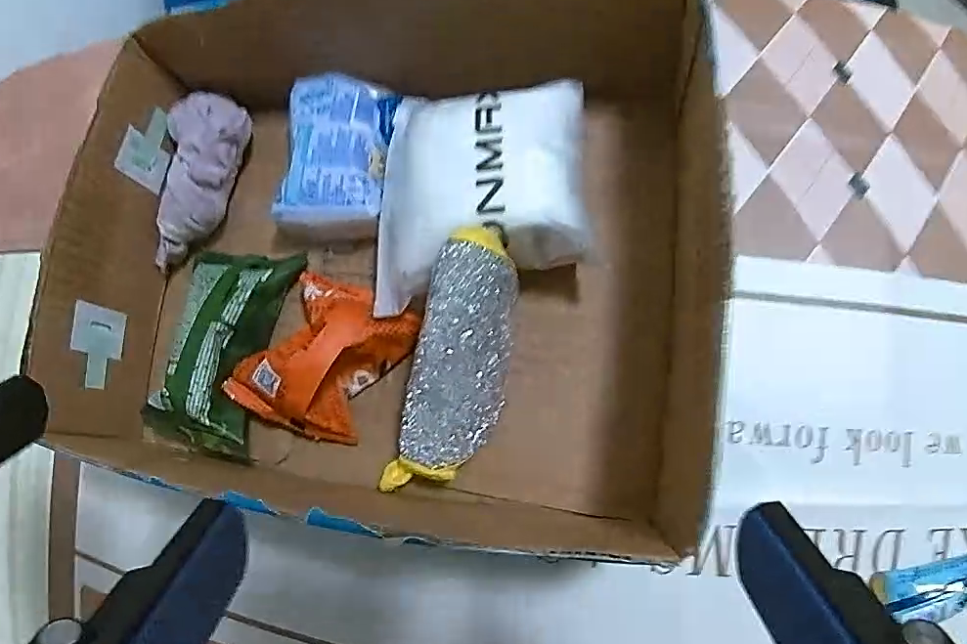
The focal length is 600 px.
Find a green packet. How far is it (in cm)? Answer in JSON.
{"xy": [216, 346], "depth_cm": 28.7}
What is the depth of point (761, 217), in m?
0.301
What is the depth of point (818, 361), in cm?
28.1
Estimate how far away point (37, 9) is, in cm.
50.8
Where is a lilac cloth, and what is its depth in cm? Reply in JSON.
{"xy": [201, 170], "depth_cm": 31.6}
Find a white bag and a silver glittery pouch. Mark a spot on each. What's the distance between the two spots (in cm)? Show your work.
White bag: pixel (485, 170), depth ≈ 26.4 cm
Silver glittery pouch: pixel (461, 356), depth ≈ 25.9 cm
Gap in the image plane ≈ 8.3 cm
Depth gap = 26.4 - 25.9 = 0.5 cm
Straight-line distance = √(gap in the image plane² + depth gap²) = √(8.3² + 0.5²) = 8.3 cm
